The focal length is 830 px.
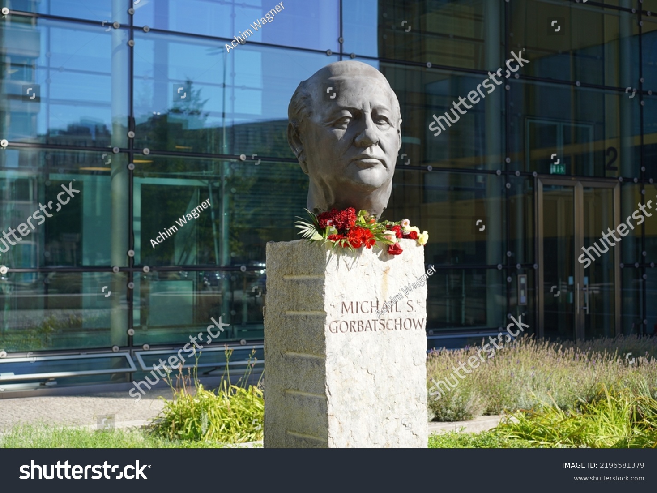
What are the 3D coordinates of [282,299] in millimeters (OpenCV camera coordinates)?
(-369, 428, 6661)

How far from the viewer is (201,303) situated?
42.3 feet

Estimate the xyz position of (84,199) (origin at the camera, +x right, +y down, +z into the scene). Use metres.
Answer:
(-3.59, -0.69, 12.18)

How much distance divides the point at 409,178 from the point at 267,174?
2703 millimetres

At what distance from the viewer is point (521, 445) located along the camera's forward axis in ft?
24.7

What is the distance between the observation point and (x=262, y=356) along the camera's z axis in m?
13.4

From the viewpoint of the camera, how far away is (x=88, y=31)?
479 inches

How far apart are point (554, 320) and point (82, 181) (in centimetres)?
905

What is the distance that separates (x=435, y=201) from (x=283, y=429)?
8806 mm

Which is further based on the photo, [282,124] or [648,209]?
[648,209]

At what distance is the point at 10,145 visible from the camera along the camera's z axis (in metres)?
11.8

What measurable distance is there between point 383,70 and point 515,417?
777 centimetres

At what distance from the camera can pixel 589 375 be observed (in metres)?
9.36

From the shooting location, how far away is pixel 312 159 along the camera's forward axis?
6.64 metres

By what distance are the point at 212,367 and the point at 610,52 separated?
1012 cm

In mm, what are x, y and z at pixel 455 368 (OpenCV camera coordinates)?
(1463, 1403, 9542)

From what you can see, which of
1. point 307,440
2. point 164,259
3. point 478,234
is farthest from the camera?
point 478,234

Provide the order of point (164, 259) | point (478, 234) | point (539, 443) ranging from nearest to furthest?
point (539, 443), point (164, 259), point (478, 234)

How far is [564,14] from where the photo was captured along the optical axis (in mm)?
16017

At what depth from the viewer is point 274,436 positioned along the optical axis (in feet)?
22.3

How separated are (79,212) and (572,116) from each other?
9434 millimetres

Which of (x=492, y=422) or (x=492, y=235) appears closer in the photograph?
(x=492, y=422)

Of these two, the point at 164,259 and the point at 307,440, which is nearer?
the point at 307,440
